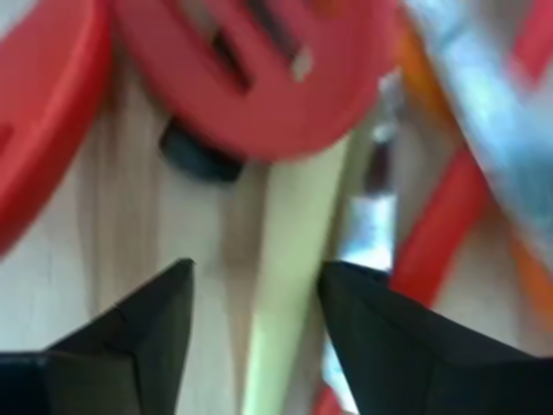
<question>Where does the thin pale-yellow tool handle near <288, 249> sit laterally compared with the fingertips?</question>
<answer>About 0.3 in to the right, I think.</answer>
